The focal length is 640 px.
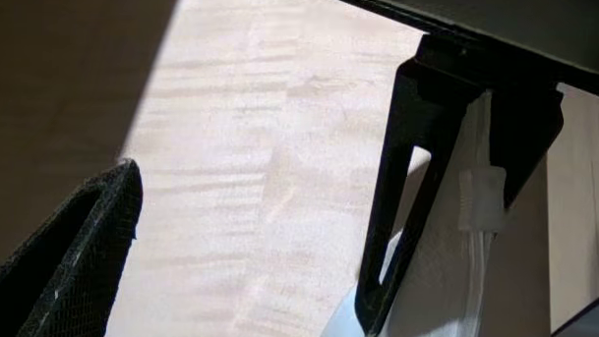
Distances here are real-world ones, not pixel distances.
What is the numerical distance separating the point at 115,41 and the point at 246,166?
128 millimetres

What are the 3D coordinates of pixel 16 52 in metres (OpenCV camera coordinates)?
(-0.169, -0.069, 0.395)

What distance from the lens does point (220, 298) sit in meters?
0.277

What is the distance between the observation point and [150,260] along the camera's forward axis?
0.295 meters

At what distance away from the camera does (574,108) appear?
116.2cm

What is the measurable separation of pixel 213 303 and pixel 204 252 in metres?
0.026

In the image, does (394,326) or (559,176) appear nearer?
(394,326)

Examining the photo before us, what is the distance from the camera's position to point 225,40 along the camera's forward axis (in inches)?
14.33

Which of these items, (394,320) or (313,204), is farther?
(313,204)

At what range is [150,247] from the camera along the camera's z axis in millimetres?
299

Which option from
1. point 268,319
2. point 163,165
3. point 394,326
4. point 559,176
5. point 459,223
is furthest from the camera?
point 559,176

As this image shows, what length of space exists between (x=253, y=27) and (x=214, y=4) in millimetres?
33

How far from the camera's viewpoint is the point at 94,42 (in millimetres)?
385

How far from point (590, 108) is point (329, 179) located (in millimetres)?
1007

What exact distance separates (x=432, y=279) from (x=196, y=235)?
0.179 meters

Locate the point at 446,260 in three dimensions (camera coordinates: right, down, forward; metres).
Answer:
(0.030, 0.019, 0.130)

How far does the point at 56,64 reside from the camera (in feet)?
1.252

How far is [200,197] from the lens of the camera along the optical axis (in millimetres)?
309

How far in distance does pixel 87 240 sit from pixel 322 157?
0.701ft

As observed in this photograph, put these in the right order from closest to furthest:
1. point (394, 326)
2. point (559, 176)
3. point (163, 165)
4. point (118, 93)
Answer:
1. point (394, 326)
2. point (163, 165)
3. point (118, 93)
4. point (559, 176)

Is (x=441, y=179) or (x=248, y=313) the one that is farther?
(x=248, y=313)

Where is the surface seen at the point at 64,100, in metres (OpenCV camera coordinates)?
(-0.130, -0.037, 0.364)

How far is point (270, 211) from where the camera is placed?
0.296 m
